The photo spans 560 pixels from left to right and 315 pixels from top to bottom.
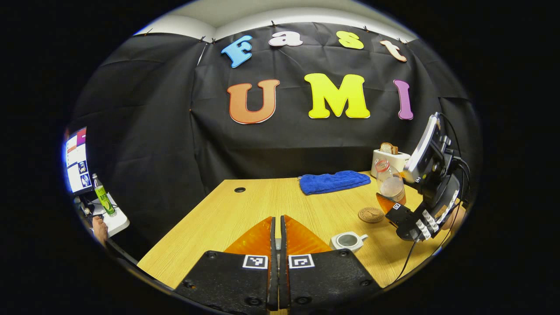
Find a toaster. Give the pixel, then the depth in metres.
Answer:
(392, 159), 0.469 metres

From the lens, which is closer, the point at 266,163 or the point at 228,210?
the point at 228,210

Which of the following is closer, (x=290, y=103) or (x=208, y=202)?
(x=208, y=202)

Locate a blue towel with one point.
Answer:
(333,181)

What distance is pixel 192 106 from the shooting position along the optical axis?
0.69 m

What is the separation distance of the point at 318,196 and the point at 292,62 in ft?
2.65

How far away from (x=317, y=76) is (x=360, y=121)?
0.35 metres

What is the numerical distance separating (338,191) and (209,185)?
2.435 feet

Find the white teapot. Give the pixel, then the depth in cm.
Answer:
[348,240], 21.5 cm

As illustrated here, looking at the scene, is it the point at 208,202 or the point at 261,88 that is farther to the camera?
the point at 261,88

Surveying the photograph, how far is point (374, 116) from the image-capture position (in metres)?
0.59

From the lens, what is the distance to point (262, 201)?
1.683 ft

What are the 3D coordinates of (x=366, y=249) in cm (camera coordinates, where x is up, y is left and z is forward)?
(-23.8, -20.7, 21.3)

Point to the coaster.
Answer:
(371, 215)

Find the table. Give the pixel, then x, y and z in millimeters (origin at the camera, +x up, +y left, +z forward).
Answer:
(245, 210), at (-199, 115, 453)

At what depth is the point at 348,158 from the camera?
68.4 cm

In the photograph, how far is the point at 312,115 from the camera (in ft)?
2.18

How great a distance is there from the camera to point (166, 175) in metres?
0.57

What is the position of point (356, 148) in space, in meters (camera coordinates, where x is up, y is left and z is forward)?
(0.068, -0.415, 0.659)

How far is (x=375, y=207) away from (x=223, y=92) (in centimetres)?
97.4

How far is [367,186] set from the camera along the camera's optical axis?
1.794 ft

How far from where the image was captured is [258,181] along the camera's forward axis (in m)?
0.73
